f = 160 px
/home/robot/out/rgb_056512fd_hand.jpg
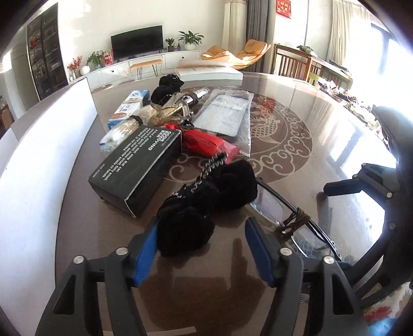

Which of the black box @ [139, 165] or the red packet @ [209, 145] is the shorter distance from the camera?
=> black box
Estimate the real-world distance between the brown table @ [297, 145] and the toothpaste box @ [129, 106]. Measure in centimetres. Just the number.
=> 27.9
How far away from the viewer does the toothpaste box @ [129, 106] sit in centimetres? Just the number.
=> 23.0
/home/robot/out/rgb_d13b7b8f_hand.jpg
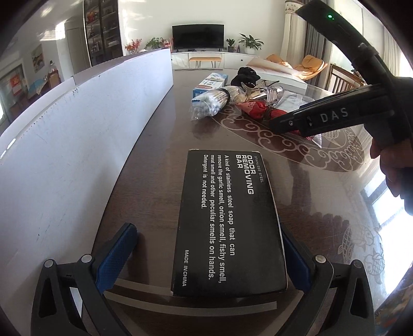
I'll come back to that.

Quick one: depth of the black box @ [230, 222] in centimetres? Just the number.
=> 8.5
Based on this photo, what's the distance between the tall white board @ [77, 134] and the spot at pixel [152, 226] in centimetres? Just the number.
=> 8.7
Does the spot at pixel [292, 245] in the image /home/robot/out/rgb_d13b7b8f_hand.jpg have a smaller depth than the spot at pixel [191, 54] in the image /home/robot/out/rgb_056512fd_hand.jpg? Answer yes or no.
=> yes
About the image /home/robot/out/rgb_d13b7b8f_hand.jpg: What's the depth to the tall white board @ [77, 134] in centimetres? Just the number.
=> 7.9
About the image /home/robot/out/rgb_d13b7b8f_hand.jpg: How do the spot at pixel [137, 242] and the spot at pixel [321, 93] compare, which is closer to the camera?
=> spot at pixel [137, 242]
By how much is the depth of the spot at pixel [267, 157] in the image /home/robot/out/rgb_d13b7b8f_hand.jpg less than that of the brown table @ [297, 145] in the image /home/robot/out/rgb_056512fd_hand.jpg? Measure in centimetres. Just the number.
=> 4.8
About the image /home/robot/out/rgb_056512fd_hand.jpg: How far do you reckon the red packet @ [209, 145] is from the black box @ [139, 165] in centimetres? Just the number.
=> 7.8
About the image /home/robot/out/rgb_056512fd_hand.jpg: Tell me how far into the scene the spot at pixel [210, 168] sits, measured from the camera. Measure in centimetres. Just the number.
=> 13.9
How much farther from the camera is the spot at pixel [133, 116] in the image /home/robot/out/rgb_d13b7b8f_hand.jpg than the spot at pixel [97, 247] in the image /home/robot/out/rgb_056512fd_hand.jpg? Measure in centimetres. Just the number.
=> 4.6
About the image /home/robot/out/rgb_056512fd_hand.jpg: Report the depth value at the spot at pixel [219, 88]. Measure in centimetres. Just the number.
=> 34.6
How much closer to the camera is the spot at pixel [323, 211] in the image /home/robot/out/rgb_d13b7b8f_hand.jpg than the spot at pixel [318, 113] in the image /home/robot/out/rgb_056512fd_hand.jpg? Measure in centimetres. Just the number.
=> 18.3
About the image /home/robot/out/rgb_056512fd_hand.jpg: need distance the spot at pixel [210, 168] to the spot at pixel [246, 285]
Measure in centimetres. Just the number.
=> 10.4
